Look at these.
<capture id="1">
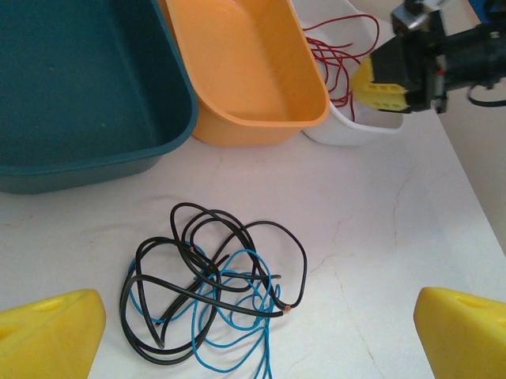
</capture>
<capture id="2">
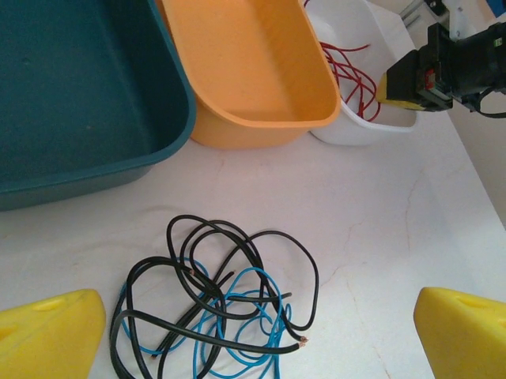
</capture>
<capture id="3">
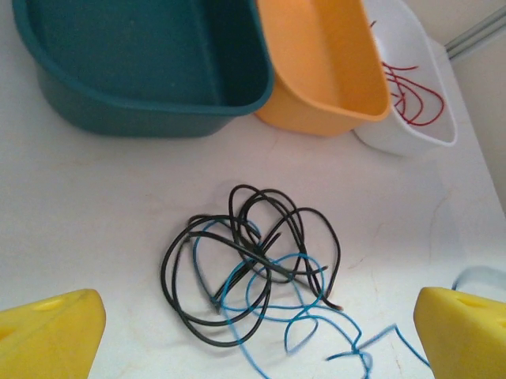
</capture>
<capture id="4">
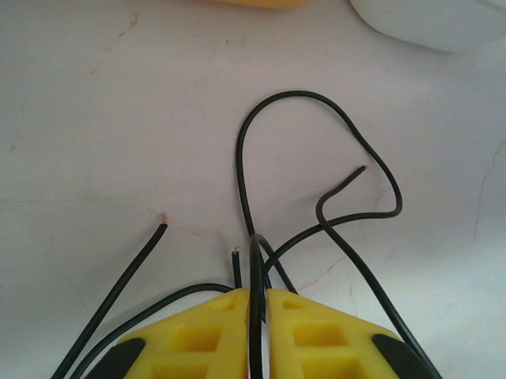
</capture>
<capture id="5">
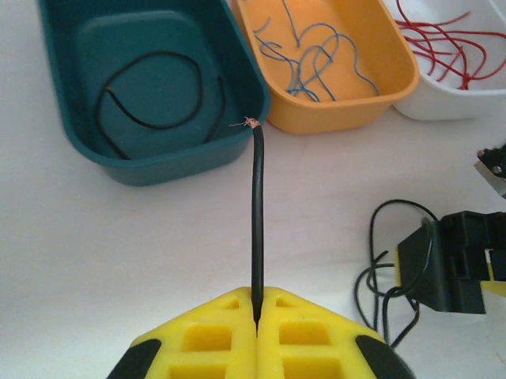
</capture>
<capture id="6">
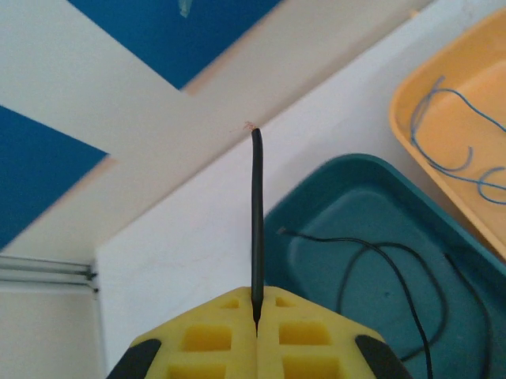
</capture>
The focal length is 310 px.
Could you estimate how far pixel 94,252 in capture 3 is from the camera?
Depth: 0.195 m.
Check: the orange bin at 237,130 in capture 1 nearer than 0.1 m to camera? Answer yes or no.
no
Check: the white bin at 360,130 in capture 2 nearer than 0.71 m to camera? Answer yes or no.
yes
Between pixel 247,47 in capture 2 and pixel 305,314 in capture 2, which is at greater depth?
It would be pixel 247,47 in capture 2.
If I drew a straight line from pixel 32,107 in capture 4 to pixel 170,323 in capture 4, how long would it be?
0.100 m
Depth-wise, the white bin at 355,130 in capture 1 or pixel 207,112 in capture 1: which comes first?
I'd say pixel 207,112 in capture 1.
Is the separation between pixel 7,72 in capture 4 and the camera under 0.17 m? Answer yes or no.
yes
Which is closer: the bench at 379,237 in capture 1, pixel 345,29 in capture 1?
It's the bench at 379,237 in capture 1.
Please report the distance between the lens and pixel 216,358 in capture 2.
0.222 m or so.
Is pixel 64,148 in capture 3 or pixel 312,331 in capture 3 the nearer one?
Pixel 64,148 in capture 3 is in front.
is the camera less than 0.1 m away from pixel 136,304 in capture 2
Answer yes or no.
no
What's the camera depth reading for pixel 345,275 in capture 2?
0.317 m from the camera.
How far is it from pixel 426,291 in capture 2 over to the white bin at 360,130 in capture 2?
About 0.279 m apart.
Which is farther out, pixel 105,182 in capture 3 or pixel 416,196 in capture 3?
Pixel 416,196 in capture 3 is more distant.
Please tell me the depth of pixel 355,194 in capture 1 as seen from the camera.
It's roughly 0.411 m from the lens.
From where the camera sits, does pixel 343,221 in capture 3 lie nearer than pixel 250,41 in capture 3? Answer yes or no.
no
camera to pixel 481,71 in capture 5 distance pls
Pixel 481,71 in capture 5 sits about 0.400 m away.
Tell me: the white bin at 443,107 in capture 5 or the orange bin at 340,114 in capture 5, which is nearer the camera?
The orange bin is closer to the camera.
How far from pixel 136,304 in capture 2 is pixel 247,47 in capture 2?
Straight line: 0.298 m.
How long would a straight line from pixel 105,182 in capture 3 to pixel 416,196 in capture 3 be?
Around 0.398 m.
